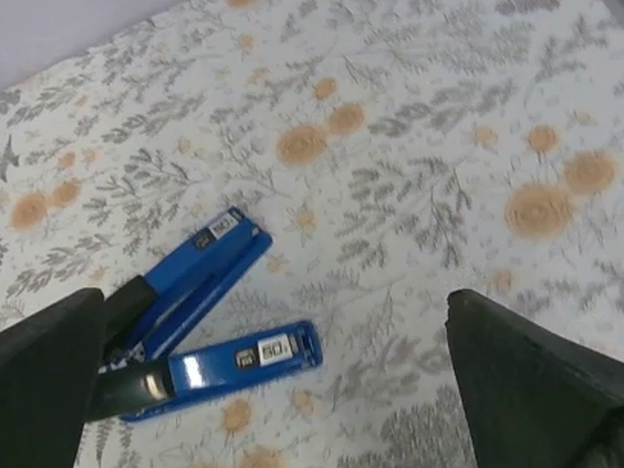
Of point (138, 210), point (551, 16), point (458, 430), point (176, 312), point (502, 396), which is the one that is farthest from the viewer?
point (138, 210)

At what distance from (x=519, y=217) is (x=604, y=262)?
0.056m

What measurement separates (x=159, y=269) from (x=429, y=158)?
0.203 m

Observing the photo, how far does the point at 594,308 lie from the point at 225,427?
0.236 m

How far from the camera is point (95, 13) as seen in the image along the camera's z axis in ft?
1.928

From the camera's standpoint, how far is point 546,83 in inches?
16.85

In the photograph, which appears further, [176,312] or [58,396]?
[176,312]

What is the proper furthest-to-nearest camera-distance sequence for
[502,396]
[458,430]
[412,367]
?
[412,367] → [458,430] → [502,396]

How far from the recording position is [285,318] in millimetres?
408

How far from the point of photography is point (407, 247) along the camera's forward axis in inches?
15.93

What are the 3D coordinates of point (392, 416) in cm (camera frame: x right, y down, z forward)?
(4.7, 10.9, 35.9)

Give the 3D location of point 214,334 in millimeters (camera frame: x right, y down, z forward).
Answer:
(-69, 70, 419)

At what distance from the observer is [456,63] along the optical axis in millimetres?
460

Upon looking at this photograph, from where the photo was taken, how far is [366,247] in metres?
0.414

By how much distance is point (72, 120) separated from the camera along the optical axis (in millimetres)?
570

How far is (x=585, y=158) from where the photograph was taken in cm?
39.5

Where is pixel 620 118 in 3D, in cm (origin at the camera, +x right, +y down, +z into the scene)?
(20.1, -7.5, 40.0)

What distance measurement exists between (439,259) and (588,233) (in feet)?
0.294

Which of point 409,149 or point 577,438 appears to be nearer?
point 577,438

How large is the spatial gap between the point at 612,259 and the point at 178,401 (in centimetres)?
28.8

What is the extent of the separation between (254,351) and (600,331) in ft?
0.648

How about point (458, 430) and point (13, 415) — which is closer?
point (13, 415)

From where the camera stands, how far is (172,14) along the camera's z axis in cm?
59.6
